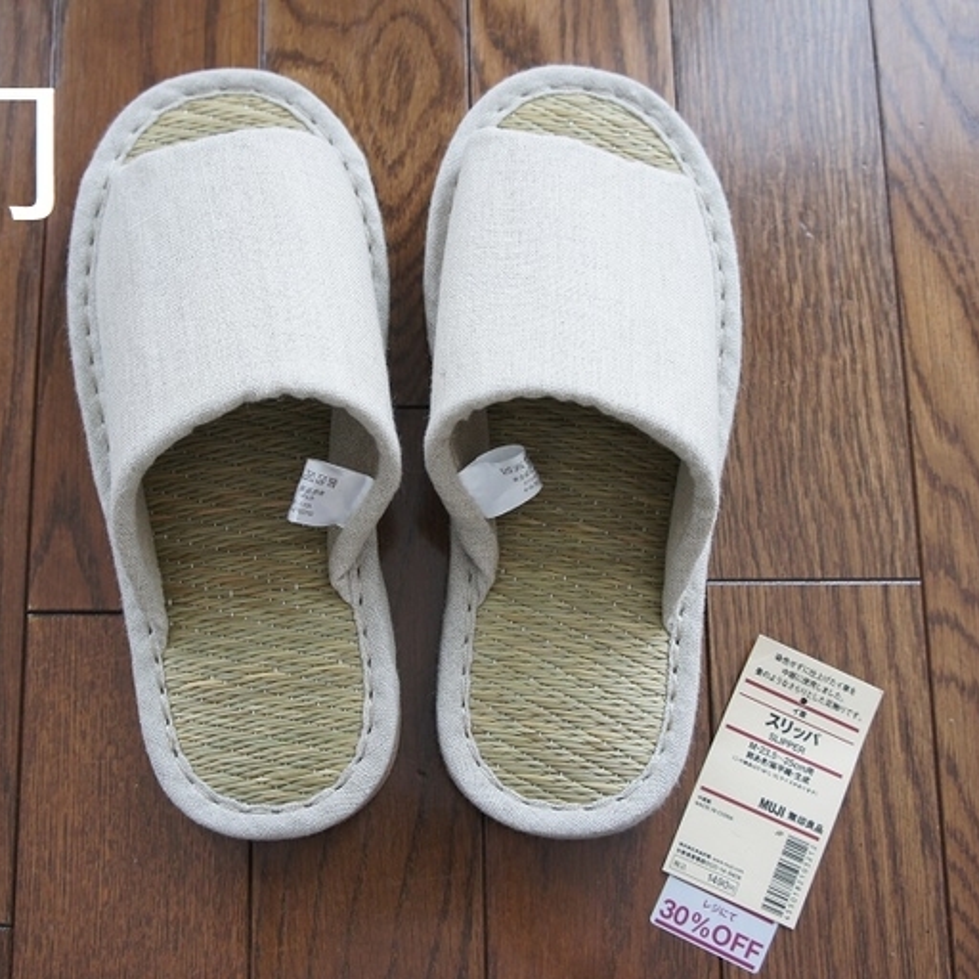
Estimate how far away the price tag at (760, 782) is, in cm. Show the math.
Endpoints: (822, 661), (727, 901)
Real span ≈ 8.5 cm
Apparent span = √((822 - 727)² + (901 - 661)²) = 258 px
Focal length ≈ 1440 px
Depth = focal length · real span / apparent span = 1440 · 8.5 / 258 = 47.4 cm
